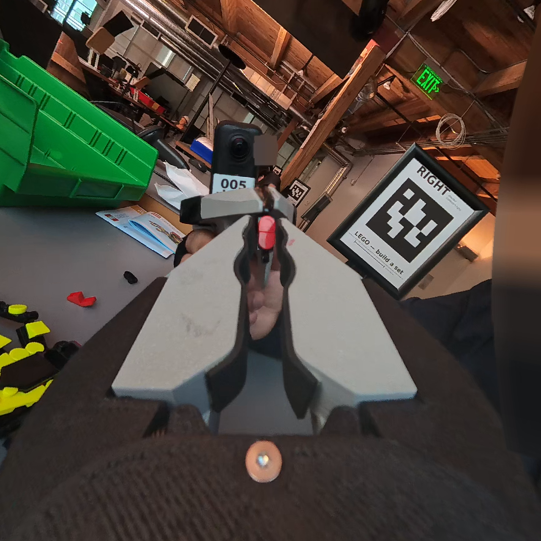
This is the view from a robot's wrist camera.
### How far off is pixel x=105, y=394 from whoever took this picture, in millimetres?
65mm.

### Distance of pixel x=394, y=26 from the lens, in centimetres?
323.1cm.

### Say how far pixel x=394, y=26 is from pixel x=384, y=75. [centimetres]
113.9cm.

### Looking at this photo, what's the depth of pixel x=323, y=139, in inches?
145.2in.

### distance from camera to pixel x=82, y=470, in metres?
0.051m.

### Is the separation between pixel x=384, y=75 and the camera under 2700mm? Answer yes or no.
No.

